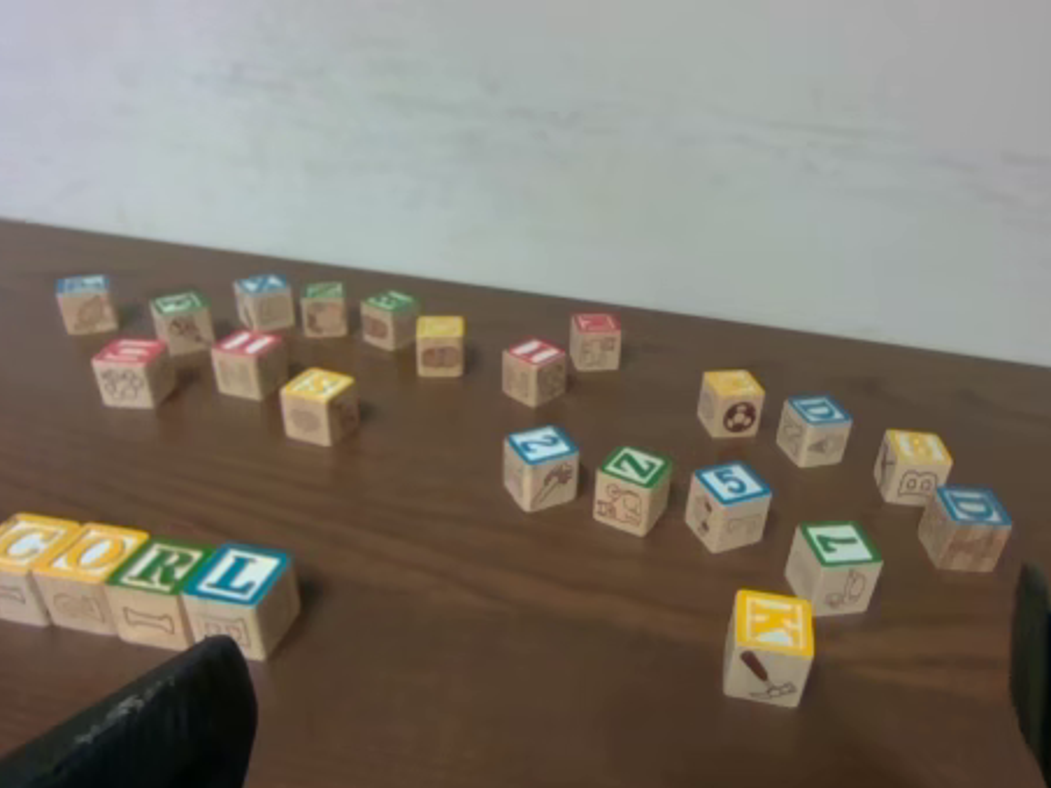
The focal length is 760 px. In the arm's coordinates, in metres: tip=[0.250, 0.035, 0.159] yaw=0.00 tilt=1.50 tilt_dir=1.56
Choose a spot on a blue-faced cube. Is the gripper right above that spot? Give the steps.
Blue-faced cube: at (963, 519)
Where the gripper would land: below the image
Error right in the image ≈ 0.180 m
Error up in the image ≈ 0.229 m
Image right, in the arm's axes = (cos(yaw), sin(yaw)) = (cos(0.00), sin(0.00)) = (1.000, 0.000)
Image up, in the arm's axes = (-sin(yaw), cos(yaw)) = (0.000, 1.000)
Move = error right × image right + error up × image up = 0.180 × (1.000, 0.000) + 0.229 × (0.000, 1.000) = (0.180, 0.229) m
Goal = tip + move = (0.250, 0.035) + (0.180, 0.229) = (0.430, 0.264) m
Distance to move = √(0.180² + 0.229²) = 0.291 m
Lined up (within 0.02 m)? 0.291 ≥ 0.02, so no
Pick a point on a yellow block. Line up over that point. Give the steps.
Yellow block: at (773, 617)
Where the gripper would land: below the image
Error right in the image ≈ 0.074 m
Error up in the image ≈ 0.157 m
Image right, in the arm's axes = (cos(yaw), sin(yaw)) = (cos(0.00), sin(0.00)) = (1.000, 0.000)
Image up, in the arm's axes = (-sin(yaw), cos(yaw)) = (0.000, 1.000)
Move = error right × image right + error up × image up = 0.074 × (1.000, 0.000) + 0.157 × (0.000, 1.000) = (0.074, 0.157) m
Goal = tip + move = (0.250, 0.035) + (0.074, 0.157) = (0.324, 0.192) m
Distance to move = √(0.074² + 0.157²) = 0.174 m
Already lined up (within 0.02 m)? 0.174 ≥ 0.02, so no
